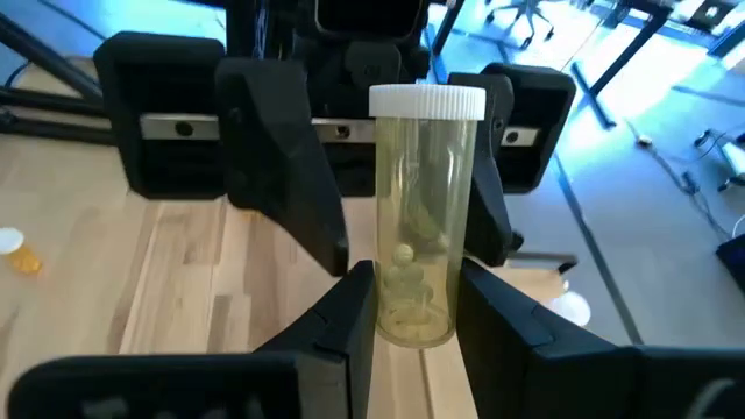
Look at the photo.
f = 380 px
Q1. Suppose I flip the picture like a mirror. Where does the white cap near (446,103) land relative to the yellow bottle near (16,251): left or right?
A1. Left.

Q2. Reading this photo left to right like a line of text, which comes first, the white cap near (446,103) or the yellow bottle near (16,251)?
A2. The yellow bottle.

Q3. If this photo were converted to a disparity image with closer points shown lighter, which would be lighter, the white cap near (446,103) or the yellow bottle near (16,251)?
A3. The white cap.

